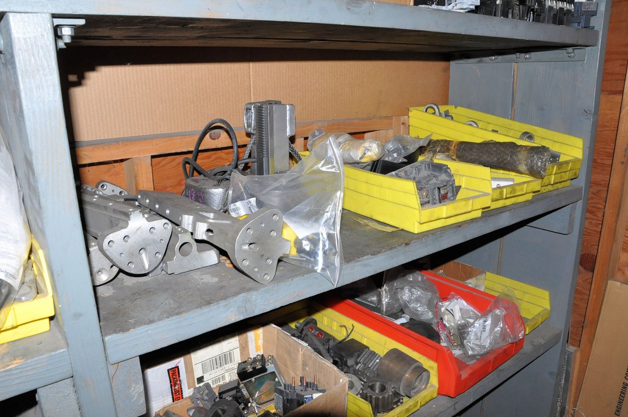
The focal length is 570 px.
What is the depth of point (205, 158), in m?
1.322
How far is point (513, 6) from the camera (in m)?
1.198
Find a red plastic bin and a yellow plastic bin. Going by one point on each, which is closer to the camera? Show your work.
Red plastic bin: at (432, 350), depth ≈ 120.6 cm
Yellow plastic bin: at (502, 134), depth ≈ 138.8 cm
Compare the depths: 120.6 < 138.8
Answer: red plastic bin
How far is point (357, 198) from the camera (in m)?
1.162
